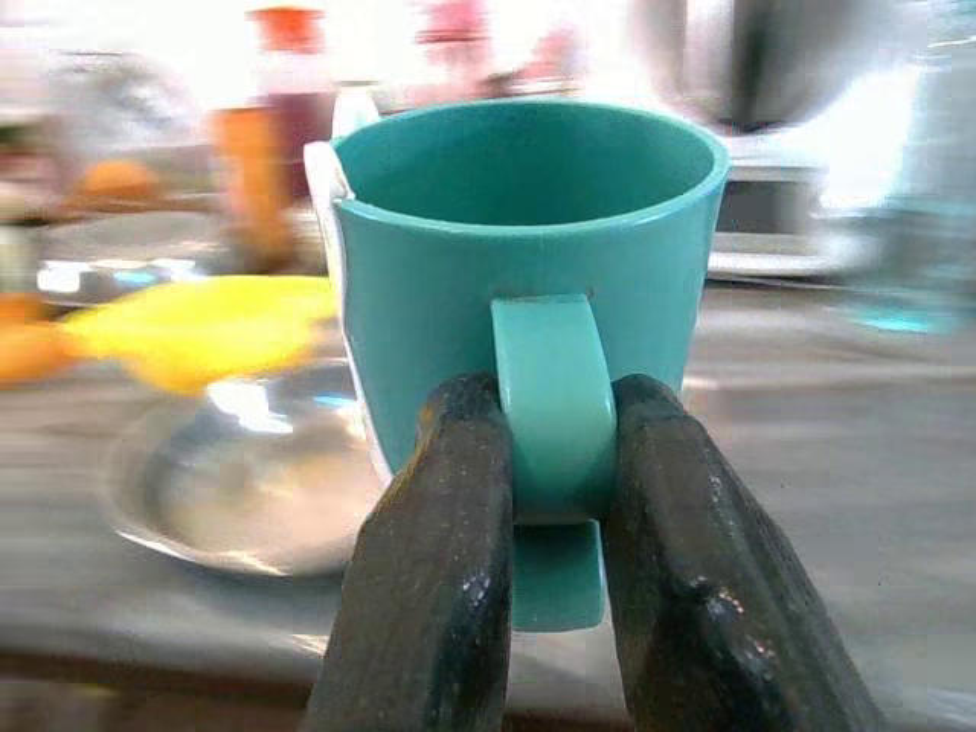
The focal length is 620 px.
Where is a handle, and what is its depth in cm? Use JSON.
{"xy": [554, 380], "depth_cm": 8.0}
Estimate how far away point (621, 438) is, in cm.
7.7
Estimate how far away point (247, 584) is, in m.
0.246
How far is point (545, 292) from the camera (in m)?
0.094
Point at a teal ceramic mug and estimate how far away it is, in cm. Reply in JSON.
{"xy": [516, 240], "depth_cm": 8.8}
